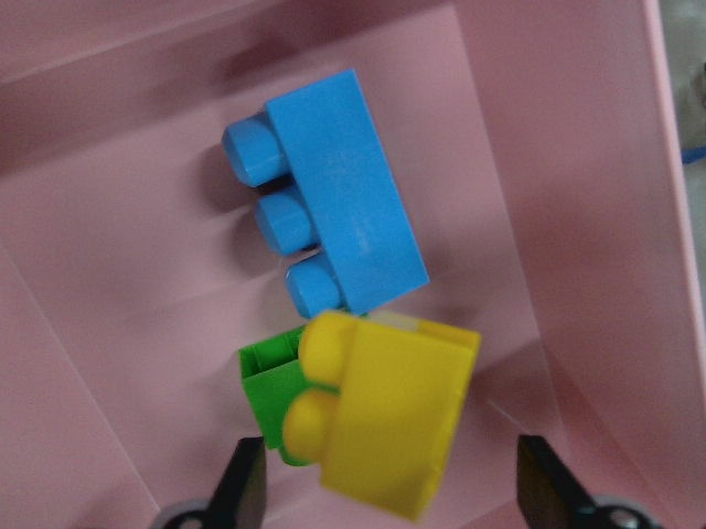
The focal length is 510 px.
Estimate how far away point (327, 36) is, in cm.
22.7
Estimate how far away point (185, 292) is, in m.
0.237
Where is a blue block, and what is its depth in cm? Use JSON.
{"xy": [314, 135], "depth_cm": 20.0}
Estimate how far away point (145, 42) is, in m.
0.210
